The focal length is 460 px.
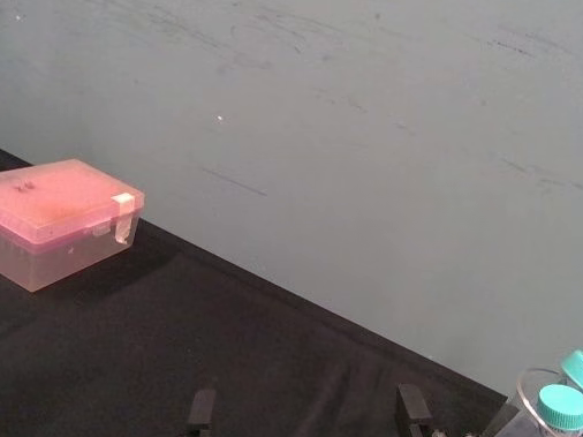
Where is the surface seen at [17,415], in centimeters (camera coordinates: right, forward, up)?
(-14.8, 23.5, -10.7)

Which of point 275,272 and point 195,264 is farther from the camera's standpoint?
point 275,272

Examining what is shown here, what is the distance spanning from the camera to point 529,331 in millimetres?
664

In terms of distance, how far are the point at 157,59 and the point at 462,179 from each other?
0.498 m

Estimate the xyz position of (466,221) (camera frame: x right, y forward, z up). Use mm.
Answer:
(247, 648, -5)

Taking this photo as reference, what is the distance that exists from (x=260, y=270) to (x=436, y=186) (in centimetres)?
31.7

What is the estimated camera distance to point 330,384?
341mm

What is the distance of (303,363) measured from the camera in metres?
0.352

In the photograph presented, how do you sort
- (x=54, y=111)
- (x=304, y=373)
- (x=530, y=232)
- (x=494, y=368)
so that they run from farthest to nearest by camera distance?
(x=54, y=111) → (x=494, y=368) → (x=530, y=232) → (x=304, y=373)

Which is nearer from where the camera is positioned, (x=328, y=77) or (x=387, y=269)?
(x=328, y=77)

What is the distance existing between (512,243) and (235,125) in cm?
44.2

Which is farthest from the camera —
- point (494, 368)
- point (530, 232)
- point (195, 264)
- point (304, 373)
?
point (494, 368)

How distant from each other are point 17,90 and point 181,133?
34.4 cm

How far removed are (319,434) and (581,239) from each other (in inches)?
19.57

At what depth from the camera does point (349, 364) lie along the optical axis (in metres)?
0.370

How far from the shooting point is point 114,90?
2.506 feet

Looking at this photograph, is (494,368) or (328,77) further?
(494,368)

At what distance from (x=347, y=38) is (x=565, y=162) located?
12.84 inches

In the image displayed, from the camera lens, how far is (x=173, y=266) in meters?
0.411

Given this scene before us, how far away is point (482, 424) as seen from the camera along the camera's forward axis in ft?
1.169

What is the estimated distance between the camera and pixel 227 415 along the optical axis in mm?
283

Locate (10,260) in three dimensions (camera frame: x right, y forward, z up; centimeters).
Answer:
(-20.1, 31.8, -3.0)

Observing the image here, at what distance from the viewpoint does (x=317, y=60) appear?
649 mm
